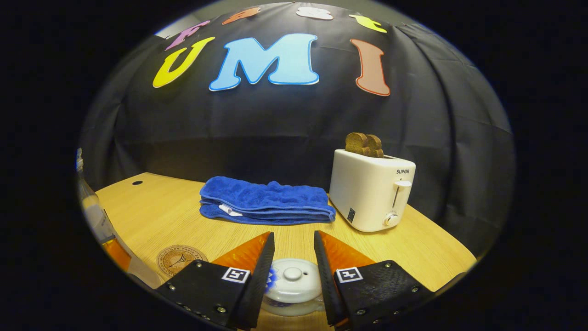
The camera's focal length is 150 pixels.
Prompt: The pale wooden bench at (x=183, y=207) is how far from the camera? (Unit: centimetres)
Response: about 28.9 centimetres

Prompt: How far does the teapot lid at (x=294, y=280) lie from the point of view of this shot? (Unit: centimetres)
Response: about 8.0 centimetres

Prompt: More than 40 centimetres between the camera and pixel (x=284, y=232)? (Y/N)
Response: N

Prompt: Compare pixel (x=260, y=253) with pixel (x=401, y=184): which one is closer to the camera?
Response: pixel (x=260, y=253)

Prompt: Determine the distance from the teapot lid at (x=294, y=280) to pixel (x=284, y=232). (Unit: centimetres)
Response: about 18.2 centimetres

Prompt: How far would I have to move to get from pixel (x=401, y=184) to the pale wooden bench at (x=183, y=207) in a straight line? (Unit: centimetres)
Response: about 48.0 centimetres

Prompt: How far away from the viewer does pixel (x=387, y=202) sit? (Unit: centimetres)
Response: about 22.2 centimetres

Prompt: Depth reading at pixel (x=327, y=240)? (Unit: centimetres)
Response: about 11.7 centimetres

